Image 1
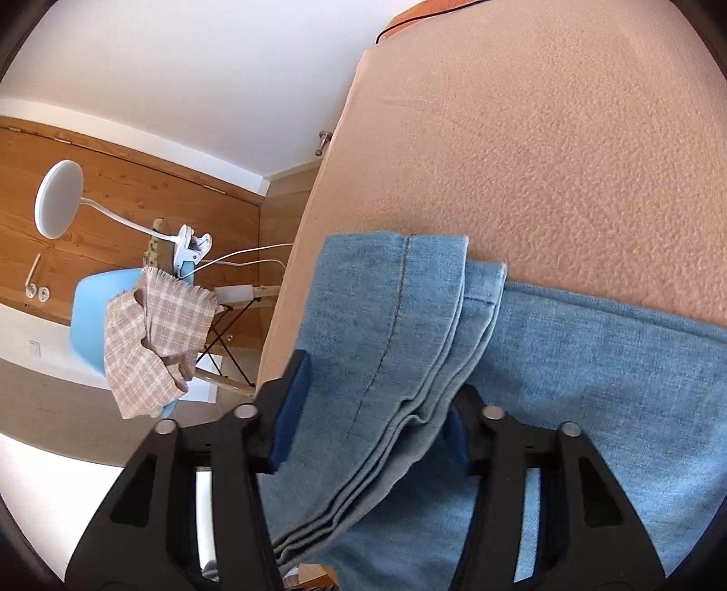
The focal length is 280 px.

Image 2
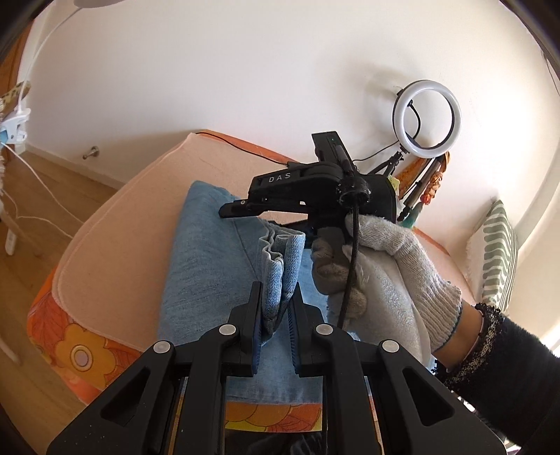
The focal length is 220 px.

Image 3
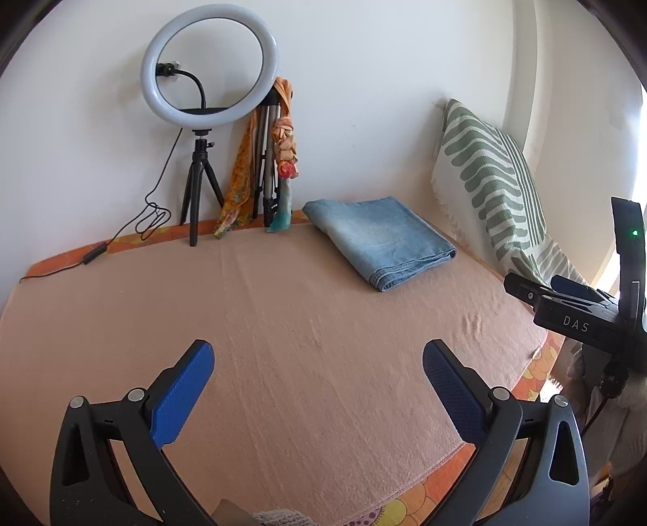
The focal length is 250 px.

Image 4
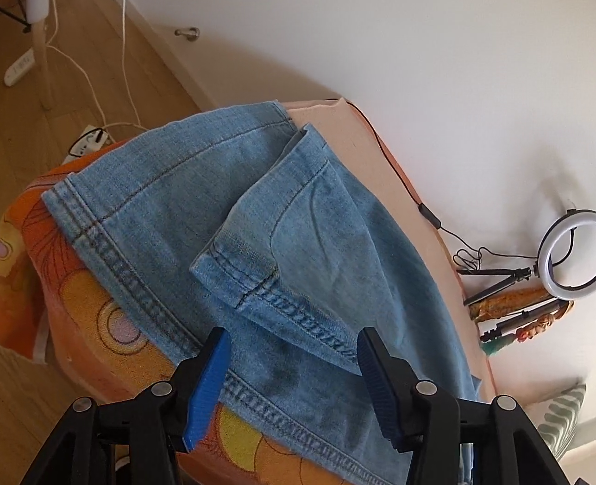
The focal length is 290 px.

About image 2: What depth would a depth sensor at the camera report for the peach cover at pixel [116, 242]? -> About 20.6 cm
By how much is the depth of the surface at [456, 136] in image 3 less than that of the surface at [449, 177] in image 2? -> 12.4 cm
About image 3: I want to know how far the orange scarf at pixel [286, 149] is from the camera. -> About 40.5 cm
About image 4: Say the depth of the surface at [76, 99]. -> About 43.0 cm
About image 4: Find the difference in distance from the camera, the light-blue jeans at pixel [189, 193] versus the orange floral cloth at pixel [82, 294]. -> About 5.6 cm
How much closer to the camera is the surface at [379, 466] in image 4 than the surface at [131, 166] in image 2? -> 57.0 cm
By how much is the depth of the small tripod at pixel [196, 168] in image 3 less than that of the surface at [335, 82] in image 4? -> 21.6 cm
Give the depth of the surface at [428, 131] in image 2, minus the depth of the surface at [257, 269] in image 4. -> 46.5 cm
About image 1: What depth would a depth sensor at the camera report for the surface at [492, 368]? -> About 10.2 cm
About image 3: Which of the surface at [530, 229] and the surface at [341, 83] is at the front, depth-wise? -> The surface at [341, 83]
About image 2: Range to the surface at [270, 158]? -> About 63.4 cm
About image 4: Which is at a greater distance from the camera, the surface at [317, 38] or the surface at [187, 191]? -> The surface at [317, 38]
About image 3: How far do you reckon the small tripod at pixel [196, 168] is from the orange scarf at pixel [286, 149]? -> About 16.1 cm
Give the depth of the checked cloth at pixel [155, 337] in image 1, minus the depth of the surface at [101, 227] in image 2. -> 19.6 cm
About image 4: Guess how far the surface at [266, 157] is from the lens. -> About 20.6 cm
